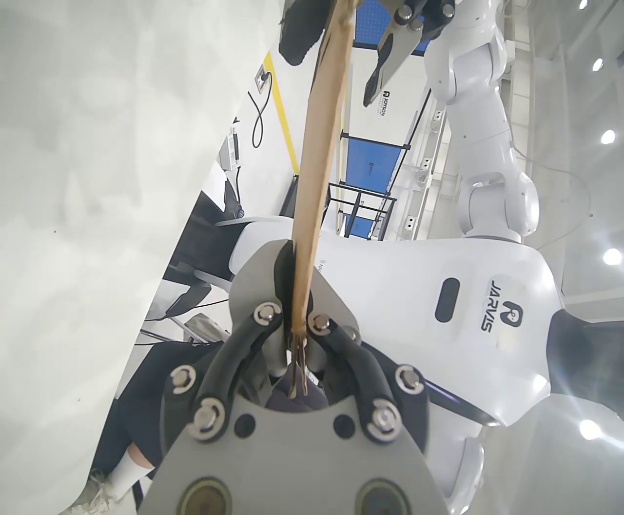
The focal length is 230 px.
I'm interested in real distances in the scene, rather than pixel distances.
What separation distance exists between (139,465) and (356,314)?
1.906ft

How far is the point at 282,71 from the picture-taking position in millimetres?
1632

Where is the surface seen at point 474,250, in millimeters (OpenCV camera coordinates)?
(280, -18, 360)

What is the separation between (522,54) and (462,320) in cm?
646.3

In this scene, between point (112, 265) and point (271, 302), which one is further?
point (112, 265)

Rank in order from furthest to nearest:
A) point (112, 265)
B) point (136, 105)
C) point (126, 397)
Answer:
point (126, 397) → point (112, 265) → point (136, 105)

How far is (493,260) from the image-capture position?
338mm

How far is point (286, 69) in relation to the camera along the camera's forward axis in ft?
5.493

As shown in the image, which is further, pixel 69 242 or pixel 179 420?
pixel 69 242

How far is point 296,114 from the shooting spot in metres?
2.074

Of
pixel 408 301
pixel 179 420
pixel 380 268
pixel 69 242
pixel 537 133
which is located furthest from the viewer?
pixel 537 133

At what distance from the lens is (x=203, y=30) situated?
1.018ft

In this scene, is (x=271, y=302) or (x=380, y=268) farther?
(x=380, y=268)

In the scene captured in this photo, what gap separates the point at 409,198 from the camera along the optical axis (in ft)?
15.702

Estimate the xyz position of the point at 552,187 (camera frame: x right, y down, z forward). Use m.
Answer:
(4.077, -1.188, 3.430)

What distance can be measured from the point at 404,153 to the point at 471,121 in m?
3.754

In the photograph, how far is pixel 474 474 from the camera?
0.307 meters

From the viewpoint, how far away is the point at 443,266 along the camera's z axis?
0.368 meters

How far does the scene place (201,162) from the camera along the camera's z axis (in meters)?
0.396

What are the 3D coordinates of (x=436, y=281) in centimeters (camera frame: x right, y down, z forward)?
(21.9, 3.1, 36.5)

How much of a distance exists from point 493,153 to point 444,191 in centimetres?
521.2

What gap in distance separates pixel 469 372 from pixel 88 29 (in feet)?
1.904

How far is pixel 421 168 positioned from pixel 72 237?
546.3 centimetres
